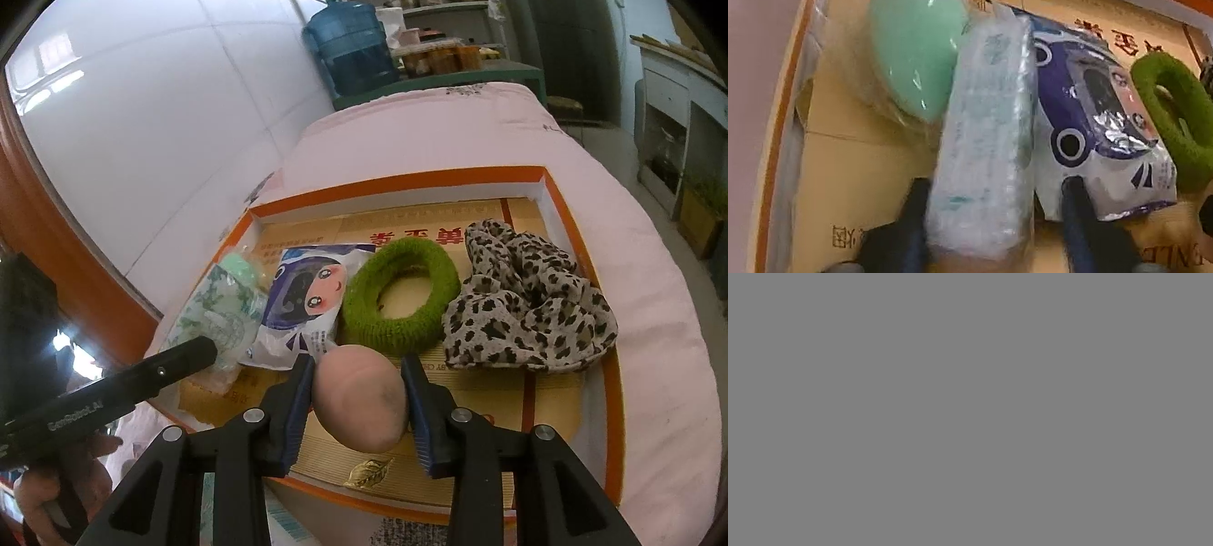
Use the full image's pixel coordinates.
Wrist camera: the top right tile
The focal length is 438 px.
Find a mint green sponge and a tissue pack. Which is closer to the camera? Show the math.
Mint green sponge: at (913, 40), depth ~ 14.6 cm
Tissue pack: at (990, 136), depth ~ 10.9 cm
Comparison: 10.9 < 14.6
Closer: tissue pack
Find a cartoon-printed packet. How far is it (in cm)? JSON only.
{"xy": [1092, 107], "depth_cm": 17.3}
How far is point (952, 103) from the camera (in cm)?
11.8
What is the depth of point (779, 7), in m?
0.173
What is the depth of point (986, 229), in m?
0.094
